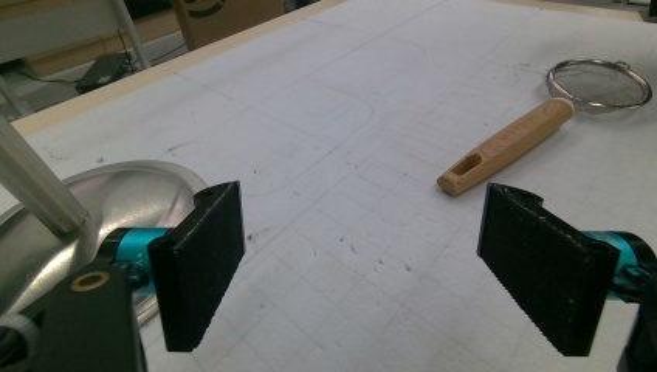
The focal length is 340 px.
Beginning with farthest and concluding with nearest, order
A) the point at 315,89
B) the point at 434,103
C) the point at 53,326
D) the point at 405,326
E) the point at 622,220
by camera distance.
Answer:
the point at 315,89, the point at 434,103, the point at 622,220, the point at 405,326, the point at 53,326

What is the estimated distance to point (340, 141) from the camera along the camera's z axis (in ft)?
0.848

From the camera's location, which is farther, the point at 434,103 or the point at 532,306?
the point at 434,103

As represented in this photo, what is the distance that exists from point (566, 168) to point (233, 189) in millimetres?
223

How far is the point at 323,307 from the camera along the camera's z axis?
16.3cm

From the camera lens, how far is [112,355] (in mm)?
45

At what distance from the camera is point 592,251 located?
6.4cm

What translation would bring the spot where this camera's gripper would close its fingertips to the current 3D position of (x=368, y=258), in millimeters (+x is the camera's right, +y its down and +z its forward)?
(12, 31, 68)

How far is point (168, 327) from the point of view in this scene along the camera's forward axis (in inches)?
2.72

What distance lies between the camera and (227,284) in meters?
0.091

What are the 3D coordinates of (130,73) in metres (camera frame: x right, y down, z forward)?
(-1.135, -0.646, 1.916)

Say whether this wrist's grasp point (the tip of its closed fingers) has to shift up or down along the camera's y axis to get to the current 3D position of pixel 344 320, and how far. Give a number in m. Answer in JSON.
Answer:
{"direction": "down", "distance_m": 0.055}

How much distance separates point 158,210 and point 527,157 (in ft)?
0.815

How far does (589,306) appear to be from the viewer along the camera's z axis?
2.58 inches

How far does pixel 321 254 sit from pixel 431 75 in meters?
0.229

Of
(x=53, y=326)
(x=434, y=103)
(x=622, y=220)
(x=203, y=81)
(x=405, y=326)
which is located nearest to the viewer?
(x=53, y=326)

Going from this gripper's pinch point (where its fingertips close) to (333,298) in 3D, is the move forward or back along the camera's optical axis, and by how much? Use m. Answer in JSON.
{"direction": "forward", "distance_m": 0.052}

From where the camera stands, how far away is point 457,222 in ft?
0.639

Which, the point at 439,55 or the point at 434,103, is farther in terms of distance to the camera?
the point at 439,55

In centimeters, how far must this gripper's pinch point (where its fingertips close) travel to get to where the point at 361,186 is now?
10.9

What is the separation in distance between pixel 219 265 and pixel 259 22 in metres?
2.022

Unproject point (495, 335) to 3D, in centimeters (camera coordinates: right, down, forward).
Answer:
(7.4, 6.6, 14.8)

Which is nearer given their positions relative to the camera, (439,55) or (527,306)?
(527,306)

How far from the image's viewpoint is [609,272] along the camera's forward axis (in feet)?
0.208

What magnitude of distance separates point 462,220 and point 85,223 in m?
0.217

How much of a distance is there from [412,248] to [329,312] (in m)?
0.057

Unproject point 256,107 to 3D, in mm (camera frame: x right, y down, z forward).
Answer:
(-65, -71, 305)
